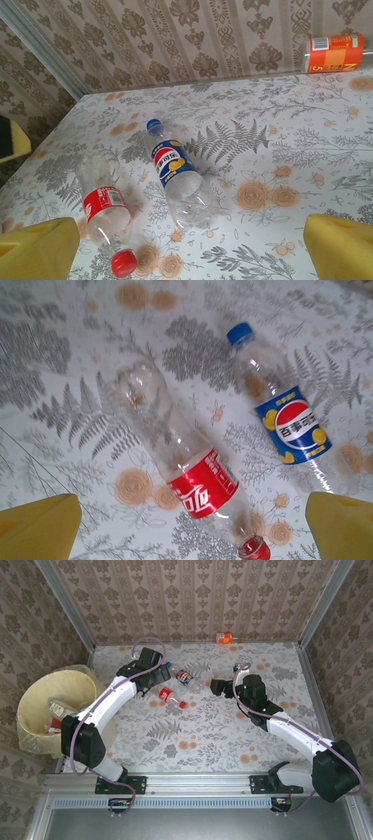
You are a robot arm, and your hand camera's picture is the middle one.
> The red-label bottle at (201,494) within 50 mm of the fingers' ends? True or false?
False.
